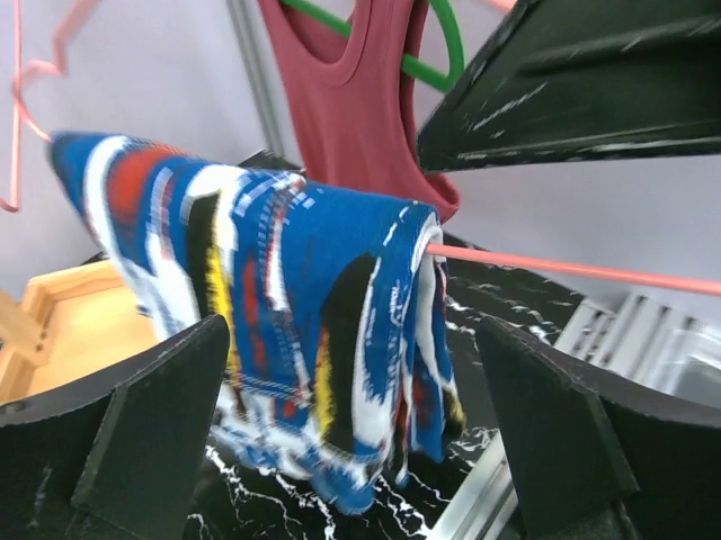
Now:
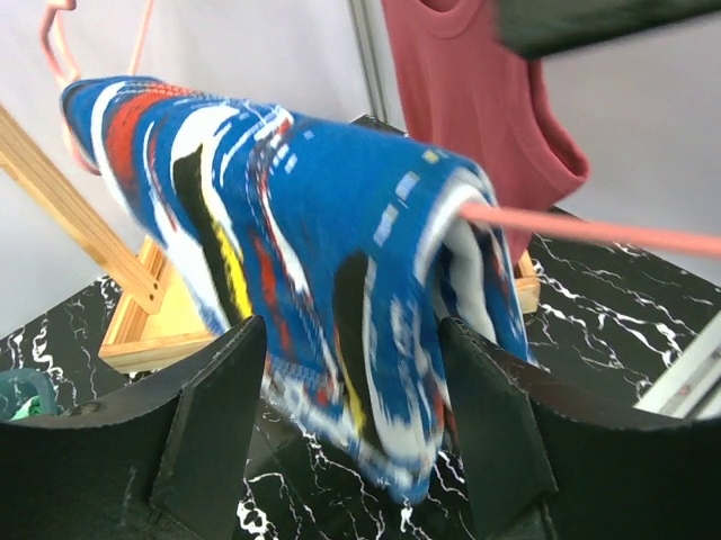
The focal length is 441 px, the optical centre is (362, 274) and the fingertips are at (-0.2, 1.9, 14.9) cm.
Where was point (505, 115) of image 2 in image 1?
[387, 154]
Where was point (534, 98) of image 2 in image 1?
[409, 141]
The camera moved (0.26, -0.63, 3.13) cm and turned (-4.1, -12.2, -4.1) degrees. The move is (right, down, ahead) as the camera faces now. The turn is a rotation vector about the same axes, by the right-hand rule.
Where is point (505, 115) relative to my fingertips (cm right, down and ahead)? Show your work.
Same point in image 1: (387, 154)
Lens distortion: small
Without the rotation = (387, 154) rotated by (4.1, 12.2, 4.1) degrees = (496, 120)
Disparity in x = 496 - 505 = -9 px, too small to triangulate
Depth by eye ~ 34.2 cm
Right of the camera ~ 11.2 cm
Down from the camera ~ -12.5 cm
From the fingertips = (right, down, depth) - fingertips = (11.2, -12.5, 34.2) - (-0.2, 1.9, 14.9) = (11.4, -14.4, 19.3) cm
Would closing now pinch that exact spot? no
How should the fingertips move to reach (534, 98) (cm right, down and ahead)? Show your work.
Same point in image 1: (409, 141)
Lens distortion: small, but the parallax is too slight for a reliable depth
Depth by eye ~ 32.0 cm
Right of the camera ~ 12.7 cm
Down from the camera ~ -12.9 cm
From the fingertips = (right, down, depth) - fingertips = (12.7, -12.9, 32.0) - (-0.2, 1.9, 14.9) = (12.9, -14.8, 17.1) cm
Would closing now pinch that exact spot? no
